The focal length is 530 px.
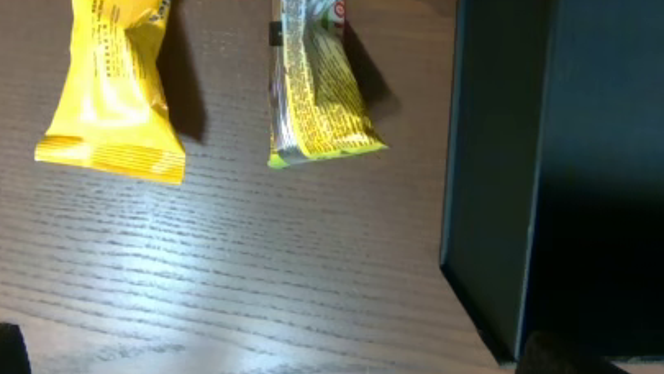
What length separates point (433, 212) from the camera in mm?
268

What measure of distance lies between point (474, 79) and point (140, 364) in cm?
22.2

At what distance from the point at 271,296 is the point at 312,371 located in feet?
0.16

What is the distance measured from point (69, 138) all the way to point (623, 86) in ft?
0.81

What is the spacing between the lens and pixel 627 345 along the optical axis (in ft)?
0.67

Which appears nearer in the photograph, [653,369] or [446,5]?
[446,5]

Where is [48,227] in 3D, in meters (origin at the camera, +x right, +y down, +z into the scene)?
(-0.143, 0.021, 0.255)

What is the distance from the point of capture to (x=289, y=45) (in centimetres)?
20.8

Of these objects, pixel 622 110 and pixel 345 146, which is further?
pixel 622 110

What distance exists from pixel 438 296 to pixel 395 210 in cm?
5.2

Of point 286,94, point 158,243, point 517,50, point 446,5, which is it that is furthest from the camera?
point 158,243

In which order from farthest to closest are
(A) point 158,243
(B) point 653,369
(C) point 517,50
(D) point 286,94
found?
(B) point 653,369 → (A) point 158,243 → (D) point 286,94 → (C) point 517,50

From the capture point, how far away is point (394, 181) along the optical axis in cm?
26.2

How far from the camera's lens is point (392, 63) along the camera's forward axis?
0.806ft

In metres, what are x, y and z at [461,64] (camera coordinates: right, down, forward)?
(0.057, -0.055, 0.247)

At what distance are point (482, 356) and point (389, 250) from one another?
0.08m

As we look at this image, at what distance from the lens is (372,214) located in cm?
26.6

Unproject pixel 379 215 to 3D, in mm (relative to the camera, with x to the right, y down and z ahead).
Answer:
(22, 14, 267)

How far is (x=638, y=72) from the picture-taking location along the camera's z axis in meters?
0.25

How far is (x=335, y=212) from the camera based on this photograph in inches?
10.40

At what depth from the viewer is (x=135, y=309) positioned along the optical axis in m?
0.27

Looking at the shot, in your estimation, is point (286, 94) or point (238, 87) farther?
point (238, 87)

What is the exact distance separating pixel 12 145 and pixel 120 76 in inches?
3.41
